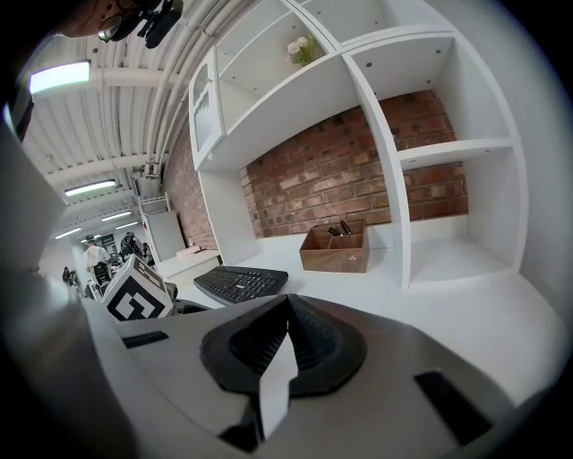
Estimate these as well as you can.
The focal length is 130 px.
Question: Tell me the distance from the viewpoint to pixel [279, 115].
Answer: approximately 35.9 centimeters

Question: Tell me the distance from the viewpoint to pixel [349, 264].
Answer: approximately 33.7 centimeters

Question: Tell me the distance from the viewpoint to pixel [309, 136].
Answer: approximately 54.3 centimeters

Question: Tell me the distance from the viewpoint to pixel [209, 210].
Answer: approximately 60.7 centimeters

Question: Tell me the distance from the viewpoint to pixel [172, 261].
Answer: approximately 148.5 centimeters

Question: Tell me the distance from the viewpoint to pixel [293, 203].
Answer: approximately 68.6 centimeters

